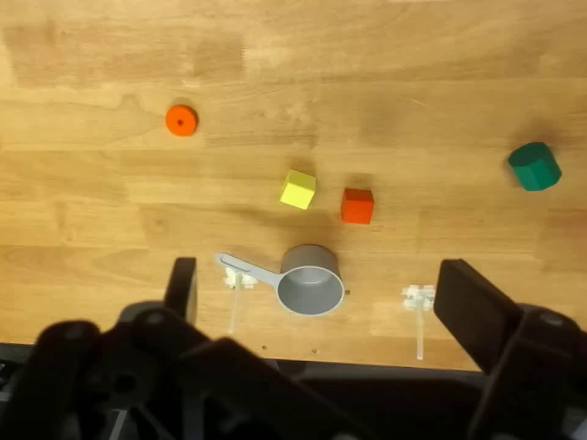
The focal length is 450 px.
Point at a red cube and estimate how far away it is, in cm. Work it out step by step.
Location: (357, 207)
Opposite edges: (355, 223), (359, 189)
Apparent span = √((359 − 355)² + (223 − 189)²) = 34 px
Actual span ≈ 4.1 cm
Depth = focal length × actual span ÷ apparent span = 450 × 4.1 ÷ 34 = 54.3 cm
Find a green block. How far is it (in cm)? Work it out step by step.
Location: (534, 166)
Opposite edges: (523, 145), (545, 189)
Apparent span = √((545 − 523)² + (189 − 145)²) = 49 px
Actual span ≈ 5.3 cm
Depth = focal length × actual span ÷ apparent span = 450 × 5.3 ÷ 49 = 48.7 cm
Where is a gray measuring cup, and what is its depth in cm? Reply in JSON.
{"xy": [311, 288], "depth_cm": 62.3}
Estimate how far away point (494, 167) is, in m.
0.514
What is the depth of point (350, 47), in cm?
46.3
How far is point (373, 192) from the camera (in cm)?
55.0
